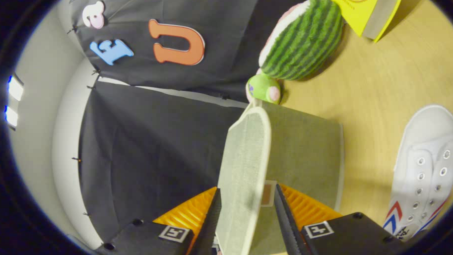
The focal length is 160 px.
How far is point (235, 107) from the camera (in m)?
1.131
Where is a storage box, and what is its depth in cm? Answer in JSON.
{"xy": [306, 152], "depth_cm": 20.4}
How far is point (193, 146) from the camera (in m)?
0.994
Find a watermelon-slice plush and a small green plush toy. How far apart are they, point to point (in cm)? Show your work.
Watermelon-slice plush: pixel (304, 37), depth: about 26.0 cm
Small green plush toy: pixel (264, 88), depth: about 51.0 cm
Gap across the image: about 8.7 cm
Depth gap = 51.0 - 26.0 = 25.0 cm
Total distance = sqrt(gap across the image^2 + depth gap^2) = sqrt(8.7^2 + 25.0^2) = 26.5 cm
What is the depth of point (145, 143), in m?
0.890
